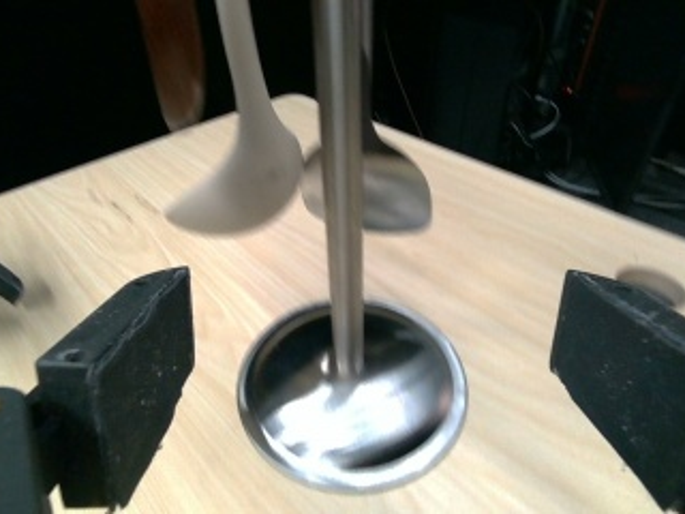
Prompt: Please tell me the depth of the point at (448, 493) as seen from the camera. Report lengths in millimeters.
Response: 250 mm

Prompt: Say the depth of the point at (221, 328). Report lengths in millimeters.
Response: 343 mm

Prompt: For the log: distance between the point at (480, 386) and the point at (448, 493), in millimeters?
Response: 75 mm

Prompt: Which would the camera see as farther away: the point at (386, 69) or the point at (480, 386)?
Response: The point at (386, 69)

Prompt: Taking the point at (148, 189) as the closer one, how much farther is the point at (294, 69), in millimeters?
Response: 912 mm

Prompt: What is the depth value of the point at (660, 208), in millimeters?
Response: 1653 mm

